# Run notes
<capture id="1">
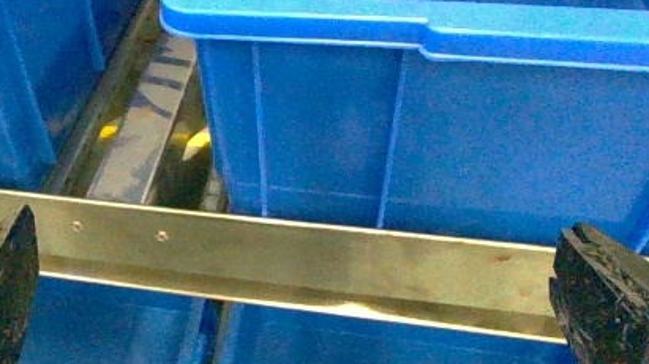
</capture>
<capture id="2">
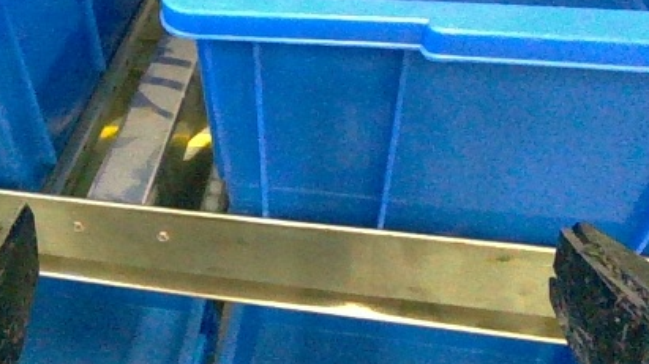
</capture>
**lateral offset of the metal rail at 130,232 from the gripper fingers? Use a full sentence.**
The lateral shift required before the jaws line up with the metal rail at 130,232 is 0.075 m to the left.

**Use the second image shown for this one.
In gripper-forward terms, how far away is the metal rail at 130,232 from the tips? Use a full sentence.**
Along the gripper's pointing direction, the metal rail at 130,232 lies ahead of the fingertips by 0.209 m.

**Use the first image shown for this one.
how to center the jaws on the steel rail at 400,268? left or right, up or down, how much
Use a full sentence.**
You point straight at the steel rail at 400,268 after moving 0.080 m to the right and 0.188 m down.

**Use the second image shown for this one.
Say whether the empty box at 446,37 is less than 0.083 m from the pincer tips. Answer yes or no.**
no

